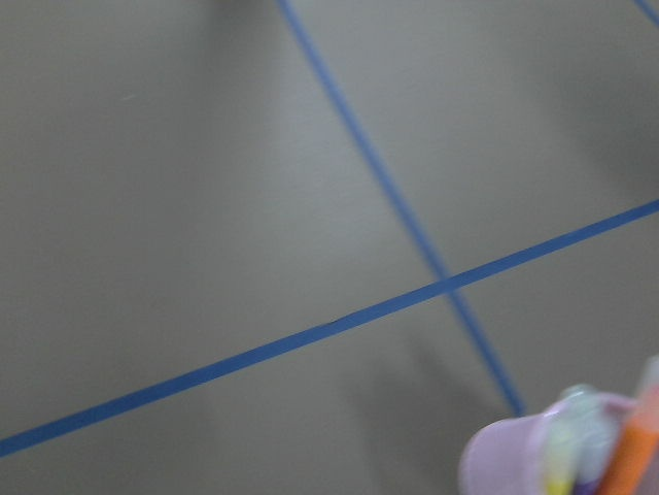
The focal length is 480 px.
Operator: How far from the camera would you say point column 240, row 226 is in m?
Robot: about 0.366 meters
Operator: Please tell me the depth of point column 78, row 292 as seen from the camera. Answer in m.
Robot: about 0.332 meters
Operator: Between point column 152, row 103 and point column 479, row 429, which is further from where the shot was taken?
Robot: point column 152, row 103
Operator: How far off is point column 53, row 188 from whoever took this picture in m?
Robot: about 0.361 meters
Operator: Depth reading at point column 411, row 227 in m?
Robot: about 0.382 meters
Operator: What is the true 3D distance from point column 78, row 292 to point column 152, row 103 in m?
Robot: about 0.170 meters
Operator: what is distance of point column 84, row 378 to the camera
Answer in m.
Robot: about 0.310 meters
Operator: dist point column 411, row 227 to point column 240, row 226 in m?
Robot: about 0.135 meters
